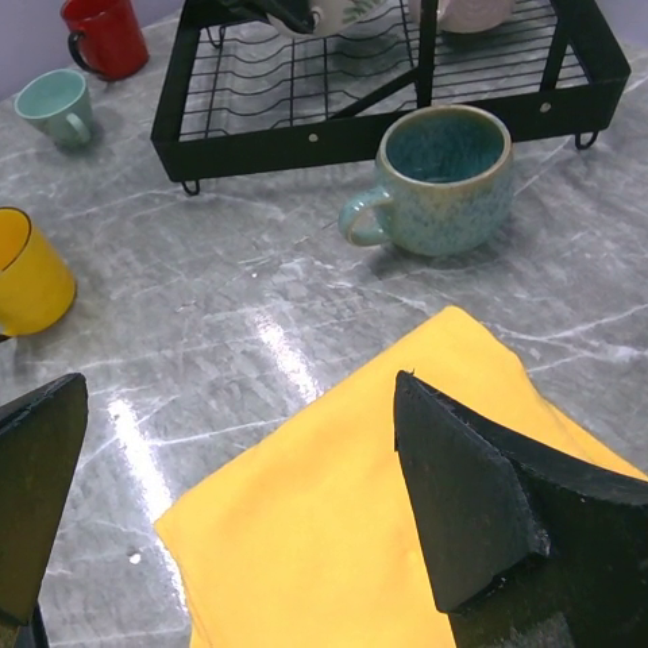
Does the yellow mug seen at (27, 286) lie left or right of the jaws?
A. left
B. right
A
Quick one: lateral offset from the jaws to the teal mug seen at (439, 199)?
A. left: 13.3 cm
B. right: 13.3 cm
B
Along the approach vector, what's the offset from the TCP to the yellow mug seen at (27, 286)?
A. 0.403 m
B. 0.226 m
B
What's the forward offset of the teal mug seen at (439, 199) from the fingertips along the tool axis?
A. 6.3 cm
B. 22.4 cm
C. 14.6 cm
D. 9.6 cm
B
